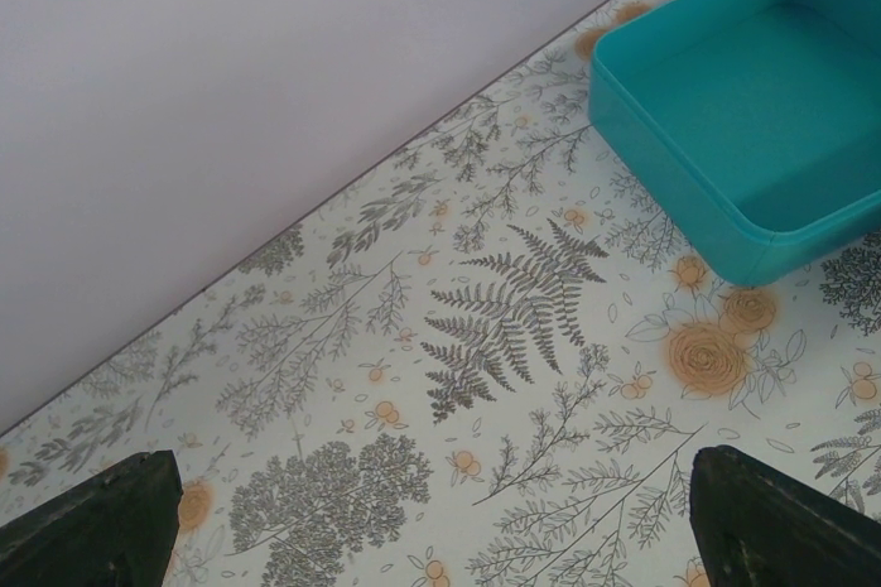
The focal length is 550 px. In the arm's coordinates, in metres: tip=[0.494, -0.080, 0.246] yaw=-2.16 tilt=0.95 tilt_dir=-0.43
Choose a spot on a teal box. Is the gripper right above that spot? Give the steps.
Teal box: at (774, 85)
Where the gripper would land: (529, 543)
Offset right in the picture ≈ 0.199 m
Offset up in the picture ≈ 0.286 m
Picture right, in the arm's axes = (cos(yaw), sin(yaw)) = (cos(-2.16), sin(-2.16)) = (-0.556, -0.831)
Picture up, in the arm's axes = (-sin(yaw), cos(yaw)) = (0.831, -0.556)
Move = offset right × picture right + offset up × picture up = 0.199 × (-0.556, -0.831) + 0.286 × (0.831, -0.556) = (0.127, -0.324) m
Goal = tip + move = (0.494, -0.080) + (0.127, -0.324) = (0.621, -0.404) m
Distance to move = √(0.127² + (-0.324)²) = 0.348 m
Lined up (within 0.02 m)? 0.348 ≥ 0.02, so no
